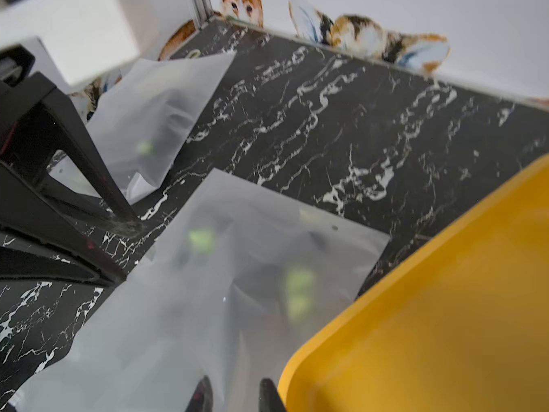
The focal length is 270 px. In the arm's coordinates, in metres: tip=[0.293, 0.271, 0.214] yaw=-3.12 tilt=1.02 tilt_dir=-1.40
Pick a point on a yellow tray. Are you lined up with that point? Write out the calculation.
Yellow tray: at (471, 372)
Going straight down, the gripper lands at: (286, 407)
Offset right in the image: about 0.160 m
Offset up in the image: about 0.025 m
Image right, in the arm's axes = (cos(yaw), sin(yaw)) = (cos(-3.12), sin(-3.12)) = (-1.000, -0.022)
Image up, in the arm's axes = (-sin(yaw), cos(yaw)) = (0.022, -1.000)
Move = offset right * image right + offset up * image up = 0.160 * (-1.000, -0.022) + 0.025 * (0.022, -1.000) = (-0.159, -0.029) m
Target = tip + move = (0.293, 0.271) + (-0.159, -0.029) = (0.134, 0.242) m
Distance to move = sqrt((-0.159)^2 + (-0.029)^2) = 0.162 m
Lined up (within 0.02 m)? 0.162 >= 0.02, so no
